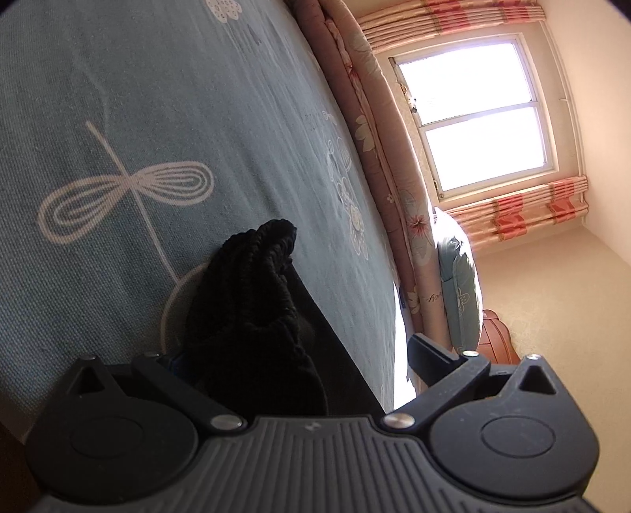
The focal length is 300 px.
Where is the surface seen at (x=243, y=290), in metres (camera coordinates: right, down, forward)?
(-0.034, 0.012, 0.144)

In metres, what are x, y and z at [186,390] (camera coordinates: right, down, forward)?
(-0.036, 0.036, 0.073)

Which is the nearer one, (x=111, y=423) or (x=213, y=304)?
(x=111, y=423)

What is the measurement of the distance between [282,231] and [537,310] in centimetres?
238.9

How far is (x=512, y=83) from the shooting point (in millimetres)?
1836

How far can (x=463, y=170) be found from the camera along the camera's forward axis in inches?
93.65

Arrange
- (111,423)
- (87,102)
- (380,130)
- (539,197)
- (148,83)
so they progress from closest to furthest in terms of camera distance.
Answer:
(111,423), (87,102), (148,83), (380,130), (539,197)

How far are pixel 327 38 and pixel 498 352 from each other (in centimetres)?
191.9

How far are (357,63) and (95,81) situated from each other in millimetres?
975

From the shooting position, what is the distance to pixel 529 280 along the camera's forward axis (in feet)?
6.662

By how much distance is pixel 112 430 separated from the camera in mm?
49

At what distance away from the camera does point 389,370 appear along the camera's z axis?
558 millimetres

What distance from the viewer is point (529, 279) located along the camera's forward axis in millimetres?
2043

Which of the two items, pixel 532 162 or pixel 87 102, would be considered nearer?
pixel 87 102

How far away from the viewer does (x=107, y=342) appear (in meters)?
0.095

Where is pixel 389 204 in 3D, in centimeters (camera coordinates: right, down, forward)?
(28.3, -22.6, 102.9)

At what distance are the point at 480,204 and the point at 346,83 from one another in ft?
6.484

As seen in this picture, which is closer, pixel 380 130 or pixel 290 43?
pixel 290 43

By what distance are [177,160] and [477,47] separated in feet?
9.660

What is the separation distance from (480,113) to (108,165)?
288.7 centimetres

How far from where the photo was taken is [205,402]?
0.069 m

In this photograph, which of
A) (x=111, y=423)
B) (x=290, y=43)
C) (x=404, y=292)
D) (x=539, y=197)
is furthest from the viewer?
(x=539, y=197)

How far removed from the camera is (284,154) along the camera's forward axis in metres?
0.309
